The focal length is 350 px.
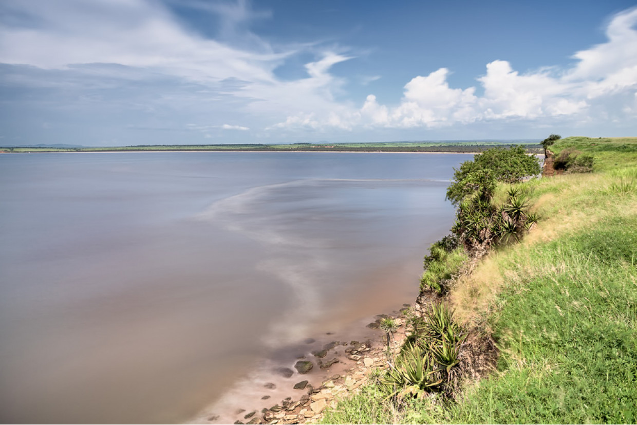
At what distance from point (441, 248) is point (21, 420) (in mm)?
18518

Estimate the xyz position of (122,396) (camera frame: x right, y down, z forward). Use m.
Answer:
(-6.60, 6.18, 11.78)

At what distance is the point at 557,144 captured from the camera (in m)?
47.1

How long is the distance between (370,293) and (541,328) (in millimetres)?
12414

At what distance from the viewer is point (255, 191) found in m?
60.1

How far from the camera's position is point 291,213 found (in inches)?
1623

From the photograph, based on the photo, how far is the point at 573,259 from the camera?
9.27 m

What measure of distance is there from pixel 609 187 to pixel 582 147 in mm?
29068

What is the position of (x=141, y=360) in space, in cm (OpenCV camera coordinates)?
(-690, 575, 1362)

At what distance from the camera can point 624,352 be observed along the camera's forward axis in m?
5.87

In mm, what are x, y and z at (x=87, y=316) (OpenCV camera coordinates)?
(-11272, 5065, 17109)

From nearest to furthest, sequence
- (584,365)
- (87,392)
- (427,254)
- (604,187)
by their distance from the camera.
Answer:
(584,365) < (87,392) < (604,187) < (427,254)

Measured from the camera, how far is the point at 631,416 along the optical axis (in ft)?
15.9

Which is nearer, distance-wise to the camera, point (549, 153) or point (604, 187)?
point (604, 187)

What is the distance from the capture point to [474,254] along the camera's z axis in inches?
593

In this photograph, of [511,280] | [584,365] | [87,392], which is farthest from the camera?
[87,392]

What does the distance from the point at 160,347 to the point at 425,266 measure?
45.5 ft

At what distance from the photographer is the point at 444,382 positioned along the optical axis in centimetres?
798

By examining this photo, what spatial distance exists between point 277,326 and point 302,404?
5440 mm

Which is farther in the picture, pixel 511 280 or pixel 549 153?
pixel 549 153

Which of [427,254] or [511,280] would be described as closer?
[511,280]

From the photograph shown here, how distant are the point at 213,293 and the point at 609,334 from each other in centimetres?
1734

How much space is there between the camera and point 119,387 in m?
12.2
